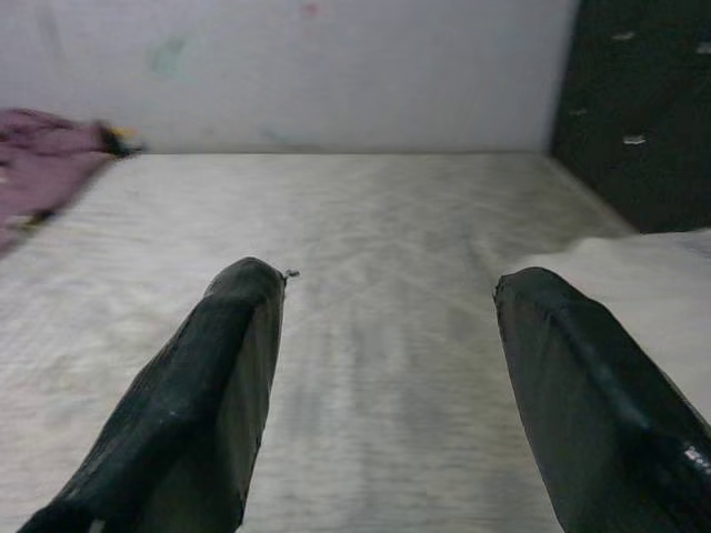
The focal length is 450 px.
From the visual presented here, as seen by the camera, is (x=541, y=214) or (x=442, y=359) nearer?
(x=442, y=359)

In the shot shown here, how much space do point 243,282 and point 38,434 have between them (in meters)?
0.596

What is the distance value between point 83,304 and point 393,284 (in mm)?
513

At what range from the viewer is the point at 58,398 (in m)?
0.571

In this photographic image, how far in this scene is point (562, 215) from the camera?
0.991 m

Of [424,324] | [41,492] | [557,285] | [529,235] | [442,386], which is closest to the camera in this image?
[557,285]

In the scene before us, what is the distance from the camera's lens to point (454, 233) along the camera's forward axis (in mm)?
926

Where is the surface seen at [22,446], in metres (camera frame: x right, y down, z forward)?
(-0.373, 0.211, 0.512)

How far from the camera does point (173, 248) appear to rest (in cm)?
88.6

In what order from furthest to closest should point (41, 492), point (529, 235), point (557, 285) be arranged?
1. point (529, 235)
2. point (41, 492)
3. point (557, 285)

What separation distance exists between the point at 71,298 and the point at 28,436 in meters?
0.288

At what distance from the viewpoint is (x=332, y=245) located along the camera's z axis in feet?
2.904

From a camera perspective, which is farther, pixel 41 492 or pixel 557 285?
pixel 41 492

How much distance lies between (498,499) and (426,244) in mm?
511

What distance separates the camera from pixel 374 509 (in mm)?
446

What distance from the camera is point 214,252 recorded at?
0.870 meters

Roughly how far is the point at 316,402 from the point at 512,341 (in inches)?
19.53

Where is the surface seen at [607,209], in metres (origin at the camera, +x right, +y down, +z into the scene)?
(0.560, -0.114, 0.994)

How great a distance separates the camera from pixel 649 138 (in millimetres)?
865

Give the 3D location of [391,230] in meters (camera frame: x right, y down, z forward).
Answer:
(0.078, -0.063, 0.937)

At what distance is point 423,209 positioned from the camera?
3.363ft

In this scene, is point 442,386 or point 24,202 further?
point 24,202

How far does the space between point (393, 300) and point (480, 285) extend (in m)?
0.157
